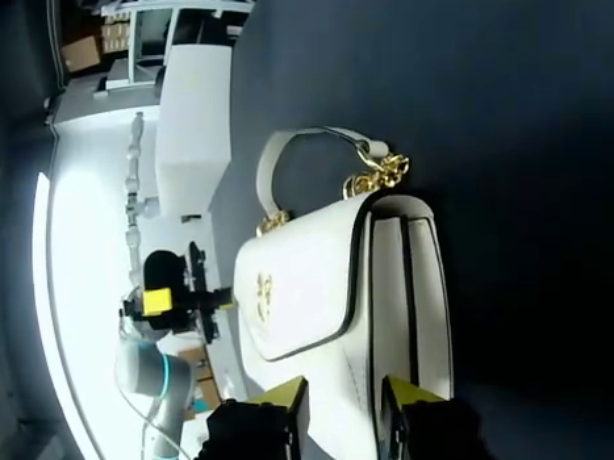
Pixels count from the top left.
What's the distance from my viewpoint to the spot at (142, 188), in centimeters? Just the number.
246.1
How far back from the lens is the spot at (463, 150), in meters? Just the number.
0.110
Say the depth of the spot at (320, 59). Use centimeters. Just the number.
21.5
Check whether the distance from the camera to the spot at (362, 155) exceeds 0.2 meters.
nope
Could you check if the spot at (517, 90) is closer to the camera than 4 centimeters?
nope
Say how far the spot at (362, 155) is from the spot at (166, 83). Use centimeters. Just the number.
51.4
